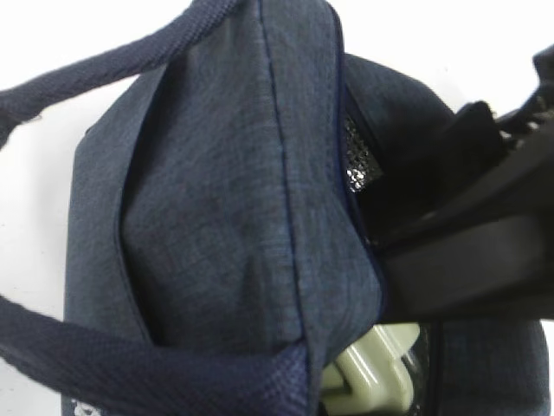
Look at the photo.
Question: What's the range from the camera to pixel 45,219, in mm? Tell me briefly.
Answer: The distance between the lens and pixel 45,219 is 338 millimeters.

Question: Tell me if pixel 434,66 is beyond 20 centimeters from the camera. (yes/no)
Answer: yes

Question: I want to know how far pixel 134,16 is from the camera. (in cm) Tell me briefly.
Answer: Looking through the camera, pixel 134,16 is about 39.1 centimeters away.

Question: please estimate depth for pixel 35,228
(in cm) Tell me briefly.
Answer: In camera coordinates, pixel 35,228 has a depth of 33.6 centimeters.

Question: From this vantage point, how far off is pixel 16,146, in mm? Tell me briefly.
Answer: In camera coordinates, pixel 16,146 has a depth of 349 millimeters.

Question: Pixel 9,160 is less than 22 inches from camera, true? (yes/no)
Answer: yes

